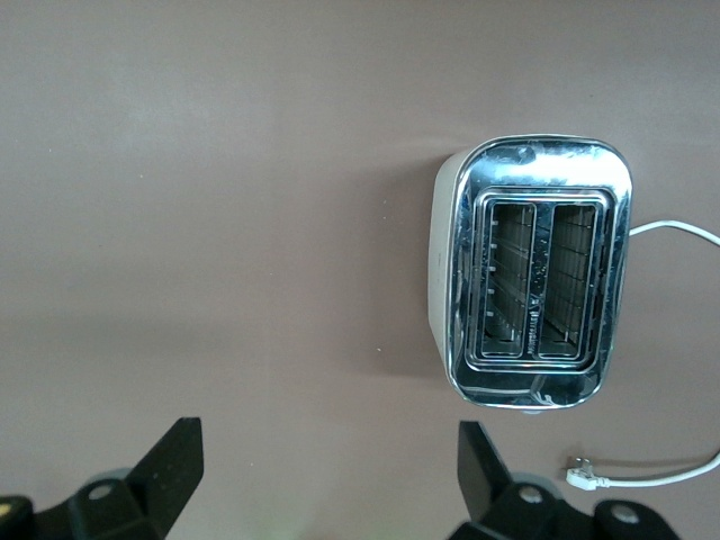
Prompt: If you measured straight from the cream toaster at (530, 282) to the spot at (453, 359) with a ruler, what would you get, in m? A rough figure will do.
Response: Roughly 0.10 m

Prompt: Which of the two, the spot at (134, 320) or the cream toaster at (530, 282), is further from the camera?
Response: The spot at (134, 320)

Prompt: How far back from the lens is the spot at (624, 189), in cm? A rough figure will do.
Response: Roughly 36 cm

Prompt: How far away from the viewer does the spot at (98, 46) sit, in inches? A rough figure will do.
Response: Roughly 21 in

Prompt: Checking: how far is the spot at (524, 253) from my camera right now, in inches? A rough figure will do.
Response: Roughly 15 in

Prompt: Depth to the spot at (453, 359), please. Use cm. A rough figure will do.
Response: Roughly 40 cm

